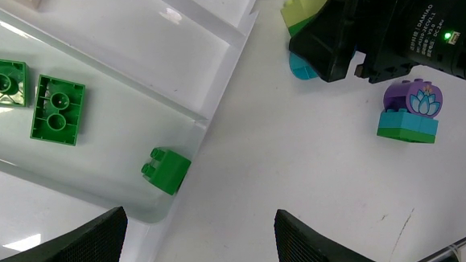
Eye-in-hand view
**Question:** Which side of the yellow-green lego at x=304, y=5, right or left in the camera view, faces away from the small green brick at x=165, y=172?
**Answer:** Right.

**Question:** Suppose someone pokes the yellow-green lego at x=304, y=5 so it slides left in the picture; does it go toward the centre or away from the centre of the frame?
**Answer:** Toward the centre.

